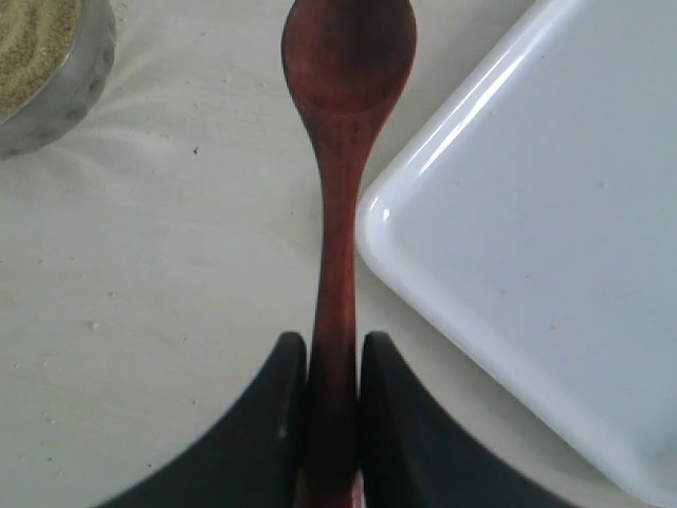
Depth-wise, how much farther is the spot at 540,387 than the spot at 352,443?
5.8 inches
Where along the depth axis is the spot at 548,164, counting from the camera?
10.4 inches
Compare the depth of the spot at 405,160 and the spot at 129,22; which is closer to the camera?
the spot at 405,160
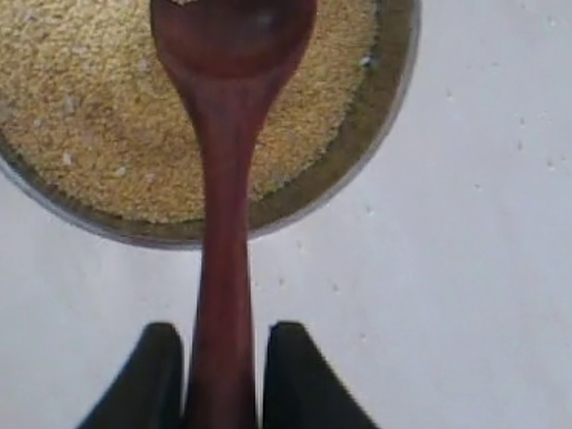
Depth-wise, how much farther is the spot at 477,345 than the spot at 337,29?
2.7 inches
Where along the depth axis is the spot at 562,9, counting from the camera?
12.4 inches
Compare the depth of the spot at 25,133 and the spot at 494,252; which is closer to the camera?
the spot at 25,133
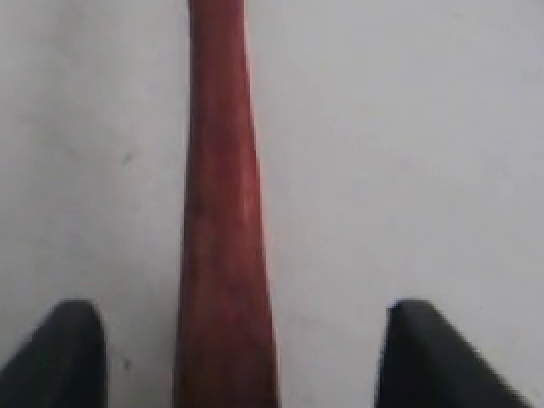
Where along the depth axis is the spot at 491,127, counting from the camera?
6.3 inches
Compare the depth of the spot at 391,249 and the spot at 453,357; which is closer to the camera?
the spot at 453,357
